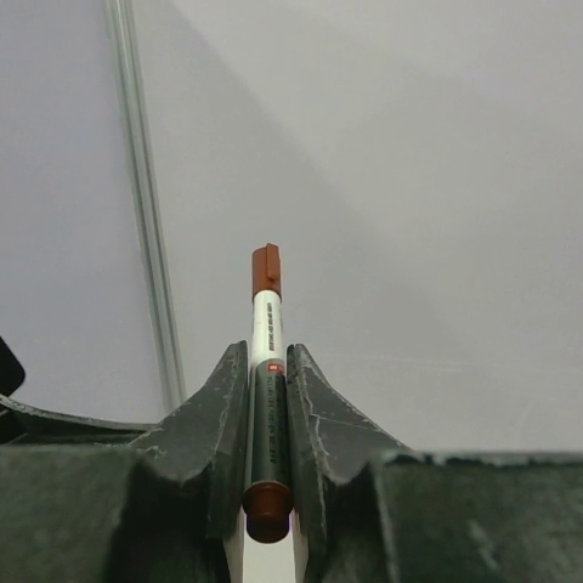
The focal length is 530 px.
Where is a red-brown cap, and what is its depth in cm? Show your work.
Pixel: (267, 504)
Edge pixels: (267, 482), (267, 543)
Apparent span = 543 - 482 = 61 px
Actual span ≈ 1.2 cm
Depth = focal length · actual span / apparent span = 530 · 1.2 / 61 = 10.4 cm
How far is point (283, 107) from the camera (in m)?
0.739
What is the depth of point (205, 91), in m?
0.787
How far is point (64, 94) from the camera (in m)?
0.735
